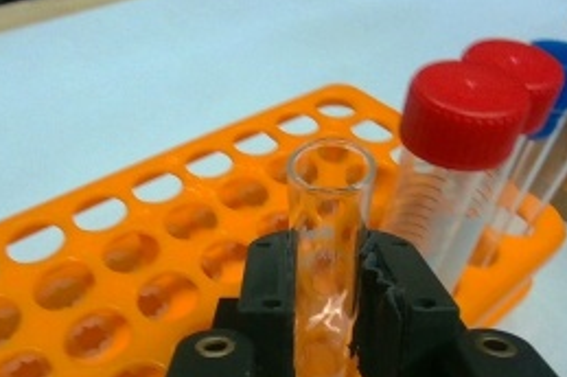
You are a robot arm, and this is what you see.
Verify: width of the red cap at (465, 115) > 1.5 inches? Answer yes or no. no
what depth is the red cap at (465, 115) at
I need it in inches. 3.0 inches
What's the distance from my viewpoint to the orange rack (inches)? 5.4 inches
